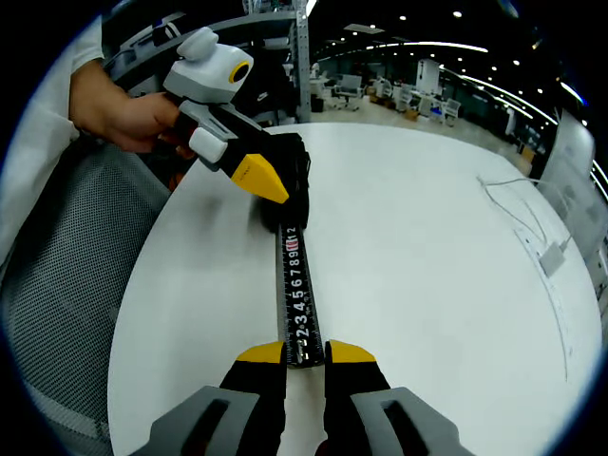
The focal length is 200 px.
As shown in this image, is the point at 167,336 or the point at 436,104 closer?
the point at 167,336

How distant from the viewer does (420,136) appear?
1.450ft

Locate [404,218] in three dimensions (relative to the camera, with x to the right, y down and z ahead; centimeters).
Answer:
(11.5, -2.6, 21.7)

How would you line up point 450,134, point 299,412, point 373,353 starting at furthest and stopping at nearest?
point 450,134 > point 373,353 > point 299,412

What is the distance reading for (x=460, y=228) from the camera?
0.21 metres

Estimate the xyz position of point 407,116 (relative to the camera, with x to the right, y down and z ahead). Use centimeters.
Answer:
(179.7, -222.8, 275.5)

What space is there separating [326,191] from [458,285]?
0.19 m

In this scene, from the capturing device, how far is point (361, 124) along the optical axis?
45.6cm

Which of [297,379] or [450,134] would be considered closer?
[297,379]

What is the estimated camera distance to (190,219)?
22.0 centimetres

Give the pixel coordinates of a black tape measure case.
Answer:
(288, 178)

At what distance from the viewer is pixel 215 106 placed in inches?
6.41

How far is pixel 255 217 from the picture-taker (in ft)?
0.72

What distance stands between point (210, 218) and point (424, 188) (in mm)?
301

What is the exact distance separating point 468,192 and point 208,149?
0.39 metres

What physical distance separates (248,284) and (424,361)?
0.522 feet

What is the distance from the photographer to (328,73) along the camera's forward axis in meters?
3.39

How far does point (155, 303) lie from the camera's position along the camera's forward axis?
14.6 cm
